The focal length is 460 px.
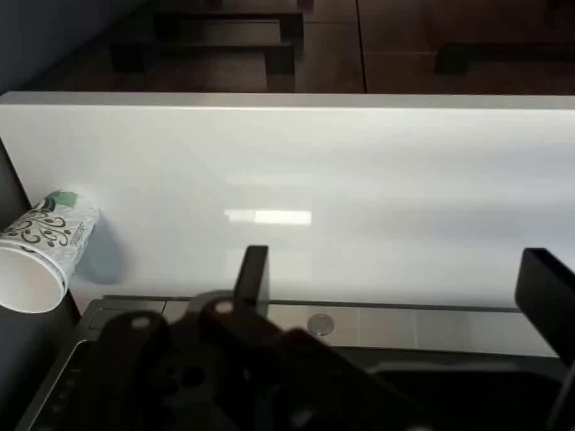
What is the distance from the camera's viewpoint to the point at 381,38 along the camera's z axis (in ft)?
2.176

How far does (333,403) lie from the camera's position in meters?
0.077

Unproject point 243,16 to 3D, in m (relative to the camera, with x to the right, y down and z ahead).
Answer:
(-0.065, -0.297, 0.692)

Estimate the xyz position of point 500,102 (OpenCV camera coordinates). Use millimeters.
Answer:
(214, -114, 460)

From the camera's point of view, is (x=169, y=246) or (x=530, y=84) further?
(x=169, y=246)

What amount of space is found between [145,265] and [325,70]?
0.336m

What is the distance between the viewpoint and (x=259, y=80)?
1.751 ft

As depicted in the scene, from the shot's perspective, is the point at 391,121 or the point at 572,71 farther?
the point at 572,71

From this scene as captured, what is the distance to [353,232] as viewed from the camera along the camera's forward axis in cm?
54.6

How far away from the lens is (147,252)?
0.592 m

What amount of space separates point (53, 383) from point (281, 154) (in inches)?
14.38

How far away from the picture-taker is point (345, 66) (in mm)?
568

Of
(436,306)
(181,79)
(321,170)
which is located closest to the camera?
(321,170)

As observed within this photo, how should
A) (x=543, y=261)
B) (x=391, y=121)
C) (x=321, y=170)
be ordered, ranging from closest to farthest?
(x=543, y=261)
(x=391, y=121)
(x=321, y=170)

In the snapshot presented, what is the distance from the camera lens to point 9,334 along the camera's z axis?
0.555 metres

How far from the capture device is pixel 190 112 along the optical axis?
47.5 centimetres

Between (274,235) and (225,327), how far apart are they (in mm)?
452

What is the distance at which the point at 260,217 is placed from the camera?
21.46 inches

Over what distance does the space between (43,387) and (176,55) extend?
0.422 m

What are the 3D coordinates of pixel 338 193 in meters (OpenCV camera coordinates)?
(0.057, -0.025, 0.517)

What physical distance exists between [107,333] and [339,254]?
1.557 ft

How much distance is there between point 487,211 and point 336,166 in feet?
0.577

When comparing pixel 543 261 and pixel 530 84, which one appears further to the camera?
pixel 530 84
